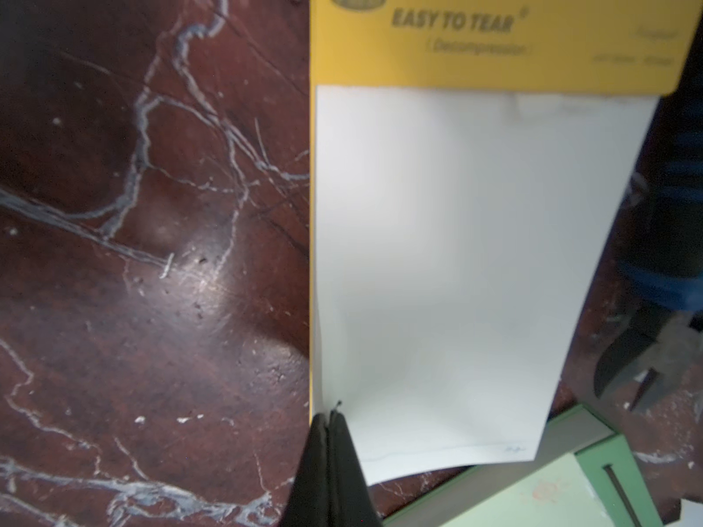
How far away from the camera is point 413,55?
6.5cm

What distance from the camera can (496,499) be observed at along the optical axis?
0.14 metres

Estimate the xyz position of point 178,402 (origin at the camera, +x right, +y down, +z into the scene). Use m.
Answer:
(-0.065, 0.048, 0.106)

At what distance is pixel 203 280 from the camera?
0.09 m

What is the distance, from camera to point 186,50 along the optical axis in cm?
7.0

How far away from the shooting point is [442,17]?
0.06 m

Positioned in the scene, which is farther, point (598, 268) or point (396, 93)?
point (598, 268)

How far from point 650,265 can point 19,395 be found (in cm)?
21.8

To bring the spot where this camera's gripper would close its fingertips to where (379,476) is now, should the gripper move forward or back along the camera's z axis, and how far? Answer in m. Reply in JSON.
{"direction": "forward", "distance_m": 0.031}

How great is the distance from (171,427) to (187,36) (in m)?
0.12

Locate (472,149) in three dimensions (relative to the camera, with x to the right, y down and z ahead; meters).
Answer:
(0.032, -0.029, 0.083)

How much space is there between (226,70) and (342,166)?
0.04 m

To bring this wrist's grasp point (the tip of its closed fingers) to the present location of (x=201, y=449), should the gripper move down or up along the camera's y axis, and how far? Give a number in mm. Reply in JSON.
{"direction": "down", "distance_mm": 21}

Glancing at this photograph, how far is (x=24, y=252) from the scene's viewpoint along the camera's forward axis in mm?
78

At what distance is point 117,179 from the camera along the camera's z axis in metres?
0.08

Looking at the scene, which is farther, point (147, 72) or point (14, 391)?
point (14, 391)

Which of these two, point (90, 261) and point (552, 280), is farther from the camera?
point (552, 280)

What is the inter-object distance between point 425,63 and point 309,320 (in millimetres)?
78

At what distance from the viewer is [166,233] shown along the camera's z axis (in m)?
0.08

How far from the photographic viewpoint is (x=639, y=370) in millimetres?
118

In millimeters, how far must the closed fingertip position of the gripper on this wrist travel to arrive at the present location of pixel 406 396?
31

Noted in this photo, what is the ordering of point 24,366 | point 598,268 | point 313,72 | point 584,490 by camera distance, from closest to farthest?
point 313,72 < point 24,366 < point 598,268 < point 584,490

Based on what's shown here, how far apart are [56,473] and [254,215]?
0.413 ft

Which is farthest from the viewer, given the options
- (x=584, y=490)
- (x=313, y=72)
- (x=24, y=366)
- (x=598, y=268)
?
(x=584, y=490)

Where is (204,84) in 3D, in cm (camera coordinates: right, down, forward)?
(-3.9, -4.4, 7.4)

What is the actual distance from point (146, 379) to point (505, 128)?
136 millimetres

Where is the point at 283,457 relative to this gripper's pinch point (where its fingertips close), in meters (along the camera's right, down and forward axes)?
(-0.022, 0.028, 0.030)
